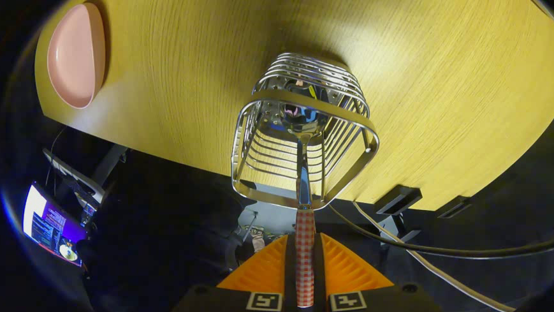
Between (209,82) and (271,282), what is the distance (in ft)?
0.702

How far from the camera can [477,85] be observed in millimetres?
126

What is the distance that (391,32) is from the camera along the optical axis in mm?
124

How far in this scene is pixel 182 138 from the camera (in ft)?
0.965

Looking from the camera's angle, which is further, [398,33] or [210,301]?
[398,33]

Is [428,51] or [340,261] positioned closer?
[340,261]

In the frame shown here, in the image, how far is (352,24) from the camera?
0.129 metres

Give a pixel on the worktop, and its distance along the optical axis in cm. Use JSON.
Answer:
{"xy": [435, 78], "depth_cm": 14.3}

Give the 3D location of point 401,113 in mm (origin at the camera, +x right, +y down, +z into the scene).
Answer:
(131, -53, 189)

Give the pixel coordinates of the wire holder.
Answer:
[352,117]

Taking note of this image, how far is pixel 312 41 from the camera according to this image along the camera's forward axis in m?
0.151

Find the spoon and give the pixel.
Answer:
(305, 173)

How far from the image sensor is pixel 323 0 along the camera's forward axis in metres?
0.116

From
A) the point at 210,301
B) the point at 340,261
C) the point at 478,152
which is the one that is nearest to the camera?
the point at 210,301

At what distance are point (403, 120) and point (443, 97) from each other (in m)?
0.056

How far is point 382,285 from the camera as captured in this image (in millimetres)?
69

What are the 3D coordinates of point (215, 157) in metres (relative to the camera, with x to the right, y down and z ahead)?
(-0.096, 0.003, 0.316)

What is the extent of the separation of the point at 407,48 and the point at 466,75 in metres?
0.075

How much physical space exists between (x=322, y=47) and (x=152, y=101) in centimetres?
22.9

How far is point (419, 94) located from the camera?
0.535 ft

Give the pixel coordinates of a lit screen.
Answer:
(47, 225)
